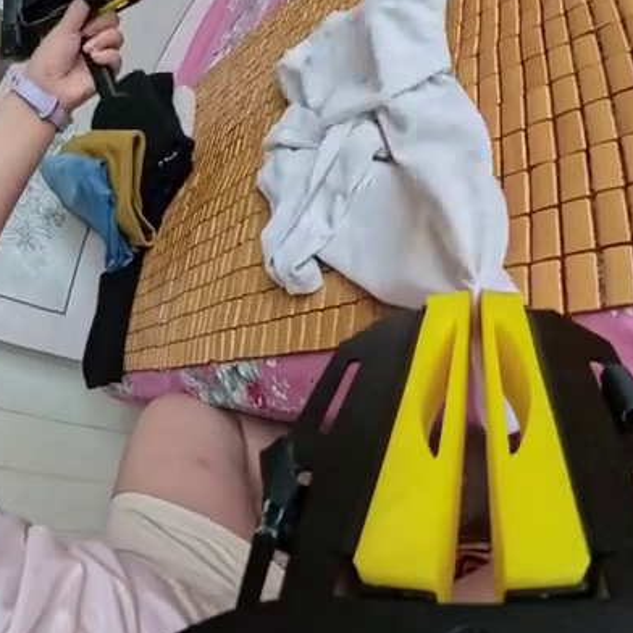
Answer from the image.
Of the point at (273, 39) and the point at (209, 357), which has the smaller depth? the point at (209, 357)
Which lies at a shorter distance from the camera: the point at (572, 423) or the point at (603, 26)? the point at (572, 423)
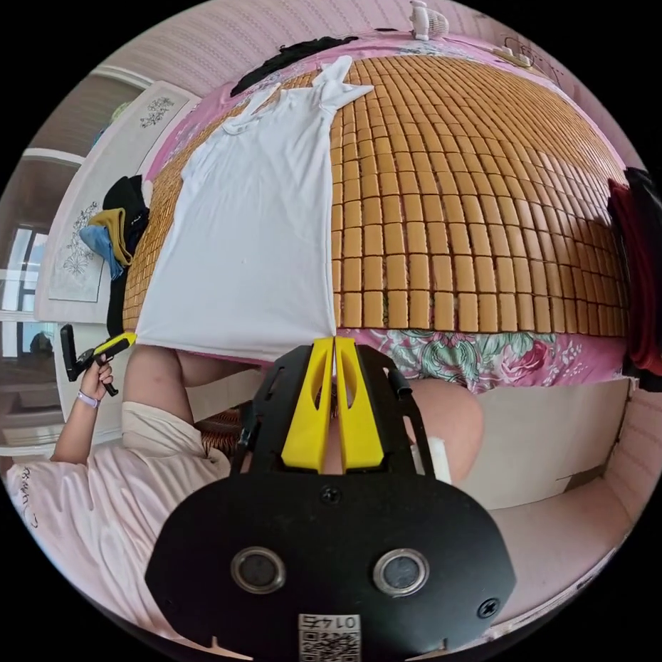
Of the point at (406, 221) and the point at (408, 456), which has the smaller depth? the point at (408, 456)
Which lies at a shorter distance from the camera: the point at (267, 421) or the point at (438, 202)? the point at (267, 421)
